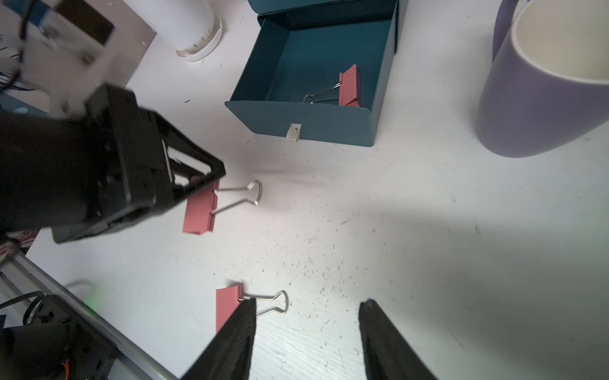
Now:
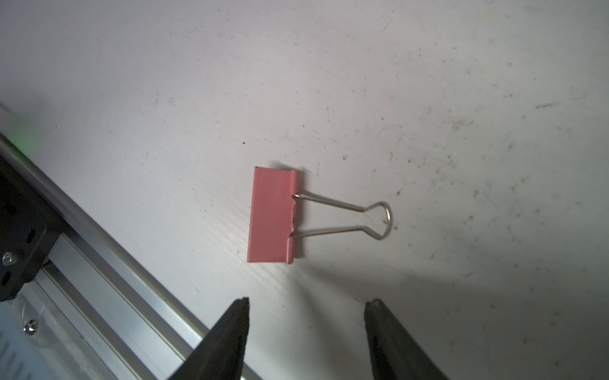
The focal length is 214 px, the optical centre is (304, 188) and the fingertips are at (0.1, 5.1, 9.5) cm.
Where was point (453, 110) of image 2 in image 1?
[307, 233]
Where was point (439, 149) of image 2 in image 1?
[304, 255]
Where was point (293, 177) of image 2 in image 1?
[237, 290]
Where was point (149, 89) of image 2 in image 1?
[164, 253]
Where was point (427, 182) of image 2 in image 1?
[302, 274]
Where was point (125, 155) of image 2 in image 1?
[152, 296]
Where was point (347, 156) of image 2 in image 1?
[264, 269]
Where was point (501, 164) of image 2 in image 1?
[332, 257]
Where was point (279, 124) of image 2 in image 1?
[230, 259]
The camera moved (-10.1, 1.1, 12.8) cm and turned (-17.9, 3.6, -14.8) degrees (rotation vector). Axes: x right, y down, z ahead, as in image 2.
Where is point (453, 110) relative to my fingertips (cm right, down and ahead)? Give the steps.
In image 1: (307, 233)
Lens distortion: small
Without the rotation = (307, 233) rotated by (17.9, -3.6, 14.8) degrees = (291, 164)
Shift in x = 291 - 453 = -162 px
Pixels from centre = 291 - 304 = -13 px
Depth = (focal length * move right - pixels from centre * move ahead) / shift = (214 * (-10.1) - (-13) * 12.8) / (-162) = (-2161.4 - (-166.4)) / (-162) = -1995 / (-162) = 12.3 cm
Right of the camera ~ 8.6 cm
Down from the camera ~ -4.2 cm
From the fingertips = (right, down, depth) - fingertips = (8.6, -4.2, 12.3) - (0.1, 5.1, 9.5) = (8.5, -9.3, 2.8) cm
Between the fingers? no
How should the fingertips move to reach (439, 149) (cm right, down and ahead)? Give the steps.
In image 1: (304, 255)
Lens distortion: small
Without the rotation = (304, 255) rotated by (17.9, -3.6, 14.8) degrees = (283, 183)
Shift in x = 283 - 439 = -156 px
Pixels from centre = 283 - 304 = -21 px
Depth = (focal length * move right - pixels from centre * move ahead) / shift = (214 * (-10.1) - (-21) * 12.8) / (-156) = (-2161.4 - (-268.8)) / (-156) = -1892.6 / (-156) = 12.1 cm
Right of the camera ~ 7.6 cm
Down from the camera ~ -2.0 cm
From the fingertips = (right, down, depth) - fingertips = (7.6, -2.0, 12.1) - (0.1, 5.1, 9.5) = (7.5, -7.1, 2.6) cm
Between the fingers? no
